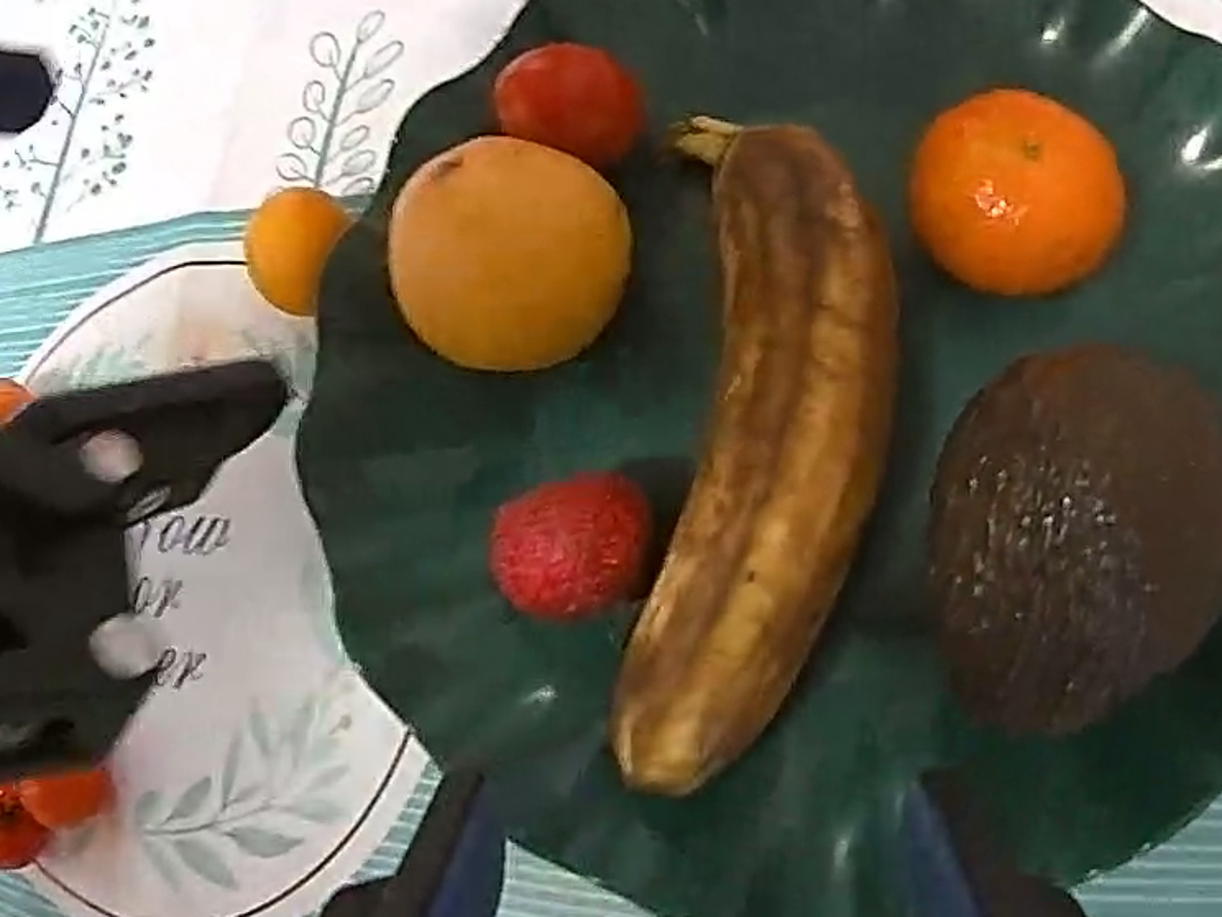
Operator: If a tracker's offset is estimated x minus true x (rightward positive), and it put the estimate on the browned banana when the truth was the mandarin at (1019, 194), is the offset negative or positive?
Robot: negative
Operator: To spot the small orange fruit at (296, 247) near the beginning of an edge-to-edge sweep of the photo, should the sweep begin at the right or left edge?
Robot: left
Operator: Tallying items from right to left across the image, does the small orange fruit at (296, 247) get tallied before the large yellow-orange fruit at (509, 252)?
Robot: no
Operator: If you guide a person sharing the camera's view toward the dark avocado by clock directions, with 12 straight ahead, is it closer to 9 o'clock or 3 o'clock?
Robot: 3 o'clock
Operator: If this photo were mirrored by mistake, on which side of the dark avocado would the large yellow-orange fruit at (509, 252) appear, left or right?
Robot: right
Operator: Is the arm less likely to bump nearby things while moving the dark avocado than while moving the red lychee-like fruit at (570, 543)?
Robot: no
